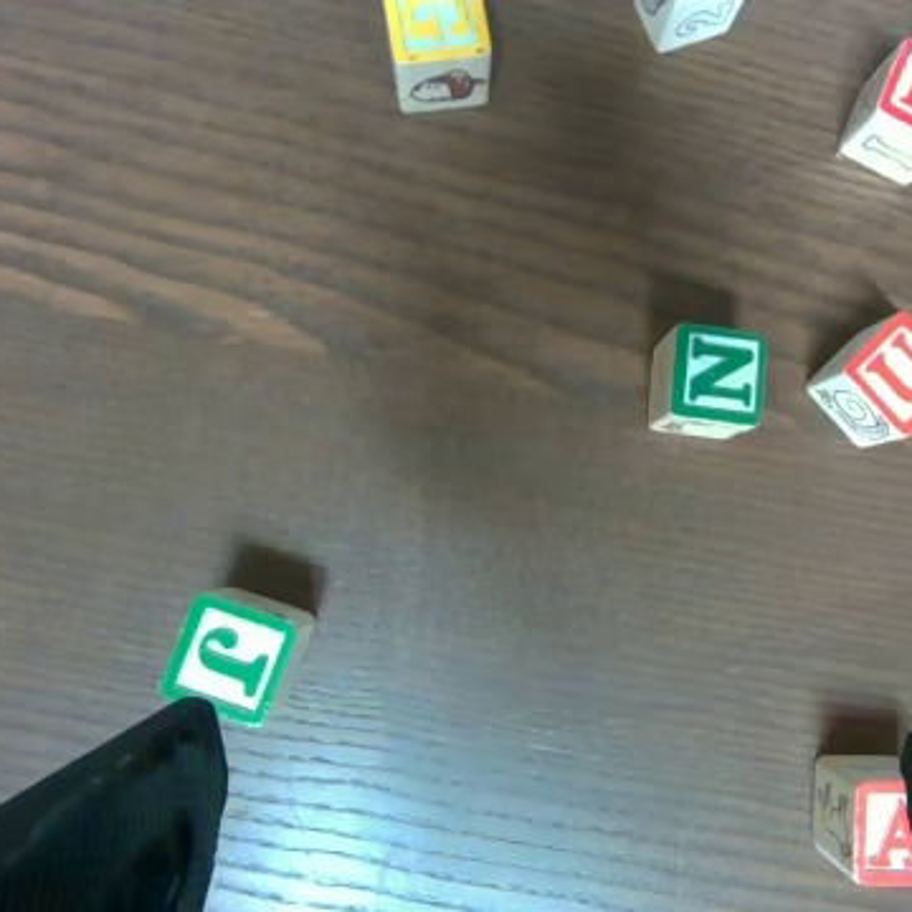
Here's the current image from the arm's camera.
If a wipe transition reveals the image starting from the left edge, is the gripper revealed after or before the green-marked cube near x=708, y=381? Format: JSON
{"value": "before"}

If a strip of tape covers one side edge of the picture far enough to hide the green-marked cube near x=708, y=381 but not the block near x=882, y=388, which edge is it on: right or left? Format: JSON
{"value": "left"}

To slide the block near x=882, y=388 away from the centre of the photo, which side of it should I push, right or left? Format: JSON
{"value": "left"}

